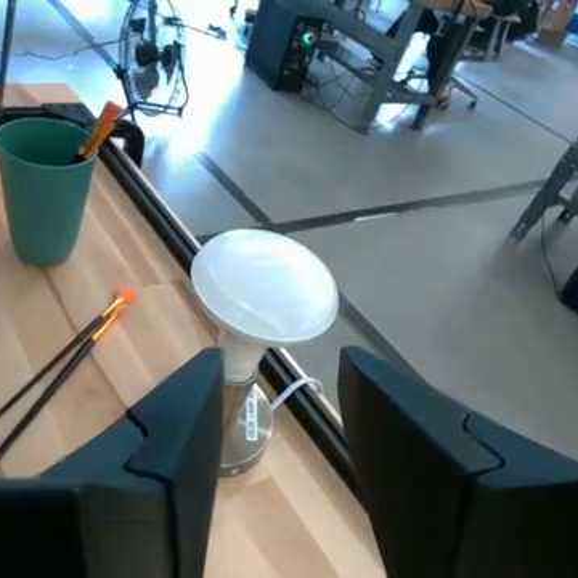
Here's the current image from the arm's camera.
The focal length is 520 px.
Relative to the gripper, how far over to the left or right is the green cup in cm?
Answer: left 18.2 centimeters
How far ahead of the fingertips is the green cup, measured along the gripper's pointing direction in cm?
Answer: around 35.8 centimeters
